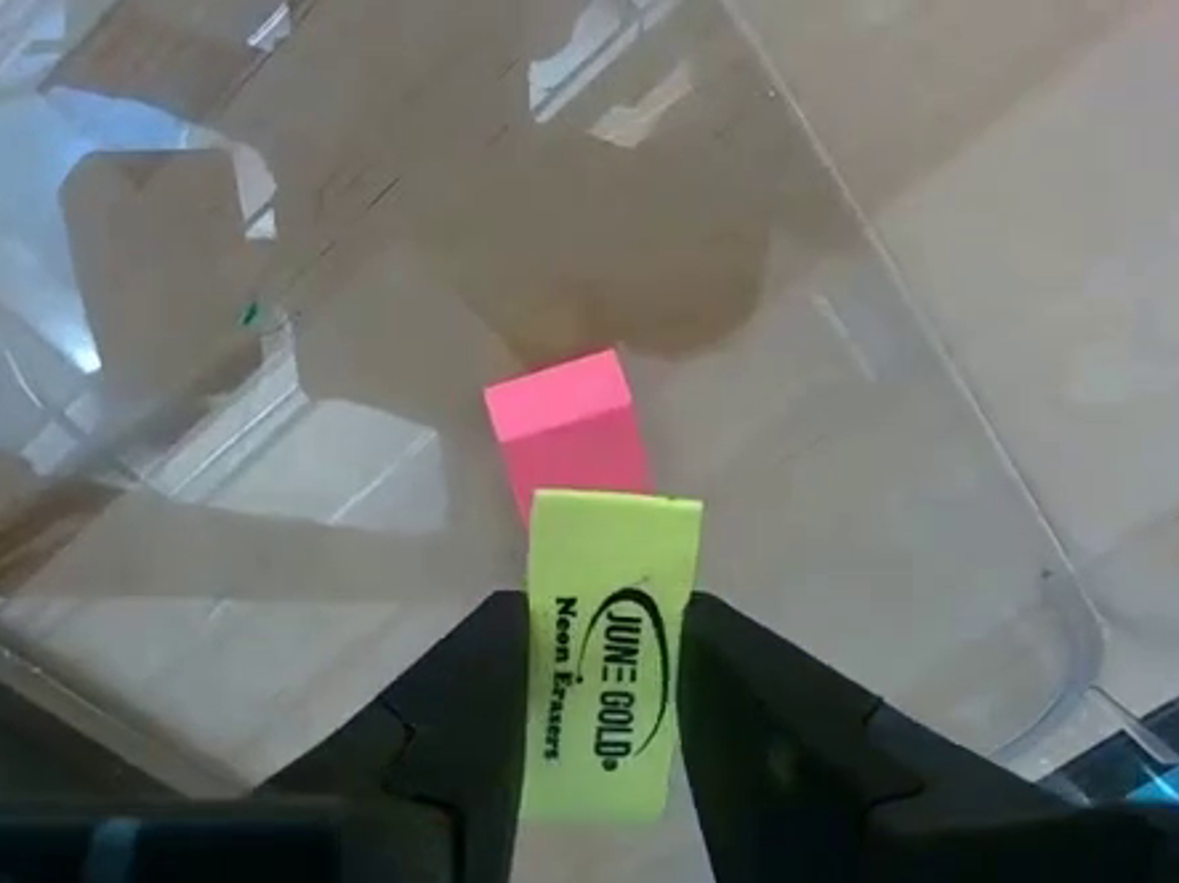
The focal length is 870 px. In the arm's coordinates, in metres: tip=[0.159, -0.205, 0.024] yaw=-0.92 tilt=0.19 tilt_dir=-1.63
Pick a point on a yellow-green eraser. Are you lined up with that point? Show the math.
Yellow-green eraser: pixel (616, 543)
Going straight down, the gripper lands at: (615, 637)
Gap right in the image ≈ -0.002 m
Gap up in the image ≈ 0.018 m
Image right, in the arm's axes = (cos(yaw), sin(yaw)) = (cos(-0.92), sin(-0.92)) = (0.606, -0.796)
Image up, in the arm's axes = (-sin(yaw), cos(yaw)) = (0.796, 0.606)
Move = gap right · image right + gap up · image up = -0.002 · (0.606, -0.796) + 0.018 · (0.796, 0.606) = (0.013, 0.012) m
Goal = tip + move = (0.159, -0.205) + (0.013, 0.012) = (0.172, -0.193) m
Distance to move = √(0.013² + 0.012²) = 0.018 m
Lined up (within 0.02 m)? 0.018 < 0.02, so yes
